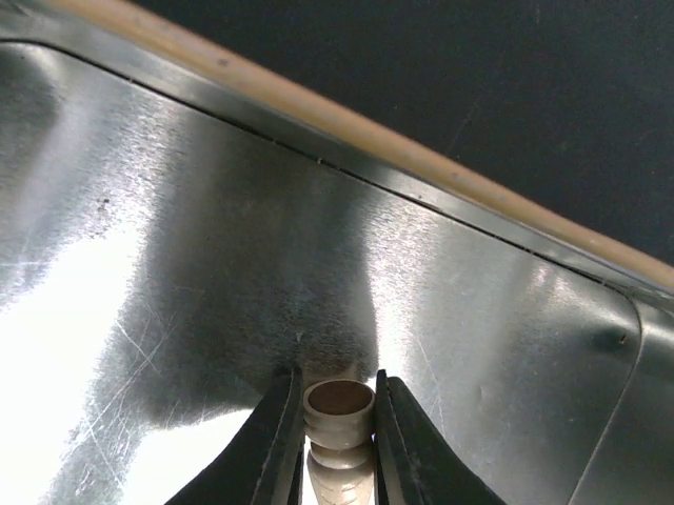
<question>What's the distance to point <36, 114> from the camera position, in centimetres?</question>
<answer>7.9</answer>
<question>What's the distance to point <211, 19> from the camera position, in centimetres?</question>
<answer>8.4</answer>
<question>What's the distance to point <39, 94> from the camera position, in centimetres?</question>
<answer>7.9</answer>
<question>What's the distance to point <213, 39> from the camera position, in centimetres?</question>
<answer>8.5</answer>
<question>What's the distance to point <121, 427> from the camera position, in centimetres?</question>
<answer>9.4</answer>
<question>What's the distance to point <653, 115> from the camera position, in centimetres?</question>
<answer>11.3</answer>
